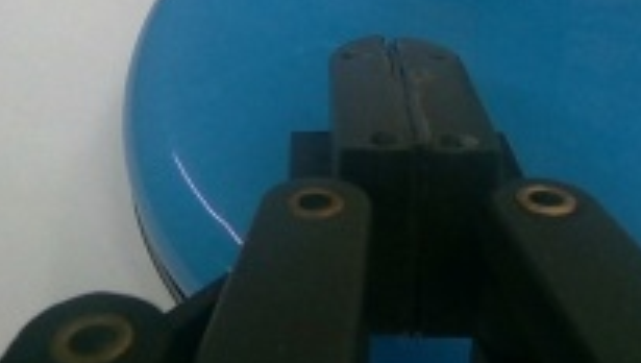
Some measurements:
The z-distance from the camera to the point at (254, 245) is 6.8 cm.
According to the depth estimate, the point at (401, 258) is 8.3 cm from the camera.
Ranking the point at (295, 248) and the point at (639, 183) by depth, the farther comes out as the point at (639, 183).
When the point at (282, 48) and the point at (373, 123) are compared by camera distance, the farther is the point at (282, 48).
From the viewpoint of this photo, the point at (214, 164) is 12.1 cm away.
